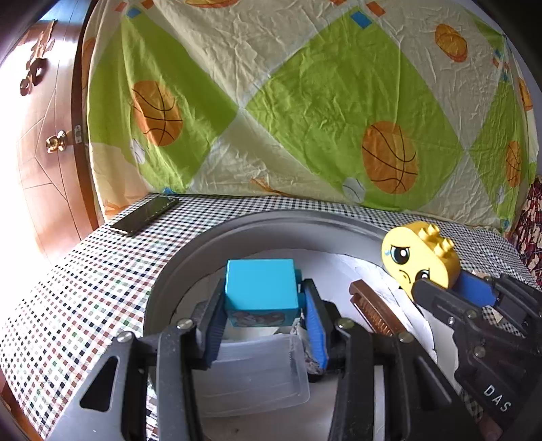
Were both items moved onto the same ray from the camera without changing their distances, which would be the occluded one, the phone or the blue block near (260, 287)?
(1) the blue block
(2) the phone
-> 2
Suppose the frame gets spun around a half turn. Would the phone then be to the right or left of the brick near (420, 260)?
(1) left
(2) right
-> 2
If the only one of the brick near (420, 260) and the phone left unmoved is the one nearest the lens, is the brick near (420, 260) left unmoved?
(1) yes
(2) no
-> 1
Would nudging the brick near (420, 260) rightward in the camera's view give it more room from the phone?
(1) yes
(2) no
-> 1
